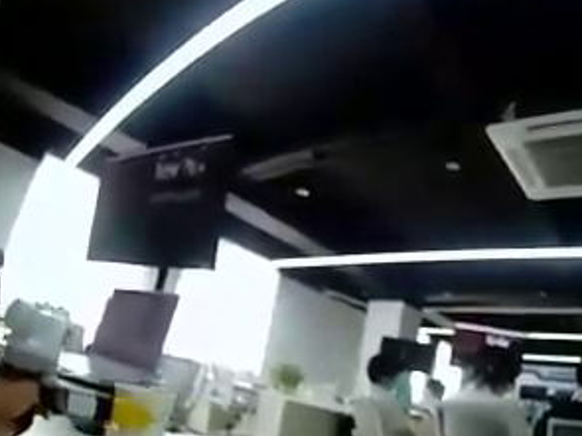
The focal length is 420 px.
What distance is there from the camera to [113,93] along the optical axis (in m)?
3.610

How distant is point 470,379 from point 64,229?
4667 millimetres

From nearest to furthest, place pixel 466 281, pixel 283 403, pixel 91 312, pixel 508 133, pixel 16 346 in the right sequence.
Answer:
pixel 16 346
pixel 508 133
pixel 283 403
pixel 91 312
pixel 466 281

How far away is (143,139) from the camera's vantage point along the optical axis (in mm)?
4465

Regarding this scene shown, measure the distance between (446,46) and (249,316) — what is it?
449.5cm

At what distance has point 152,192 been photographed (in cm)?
117.8

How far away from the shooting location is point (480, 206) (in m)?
3.685

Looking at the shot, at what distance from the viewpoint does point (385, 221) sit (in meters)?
4.609

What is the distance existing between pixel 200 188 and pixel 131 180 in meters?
0.324

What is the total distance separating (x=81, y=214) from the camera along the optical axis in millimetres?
4730

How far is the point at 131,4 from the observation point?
2584mm

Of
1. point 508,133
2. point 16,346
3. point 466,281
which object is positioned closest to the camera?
point 16,346

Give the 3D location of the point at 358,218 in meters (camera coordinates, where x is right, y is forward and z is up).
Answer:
(0.759, 4.734, 0.005)

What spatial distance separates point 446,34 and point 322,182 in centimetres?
229.0

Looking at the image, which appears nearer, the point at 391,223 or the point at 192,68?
the point at 192,68

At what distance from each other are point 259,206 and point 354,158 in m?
1.807

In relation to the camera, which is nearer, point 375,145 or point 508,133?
point 508,133

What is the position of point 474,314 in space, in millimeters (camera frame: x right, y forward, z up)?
(2689, 5620, -1377)

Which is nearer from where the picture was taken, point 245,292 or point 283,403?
point 283,403

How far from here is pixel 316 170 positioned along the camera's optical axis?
13.477 ft

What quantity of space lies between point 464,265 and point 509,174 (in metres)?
2.154

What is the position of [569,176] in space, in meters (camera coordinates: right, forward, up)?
(1.793, 2.320, 0.351)

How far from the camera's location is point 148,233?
3.765 ft
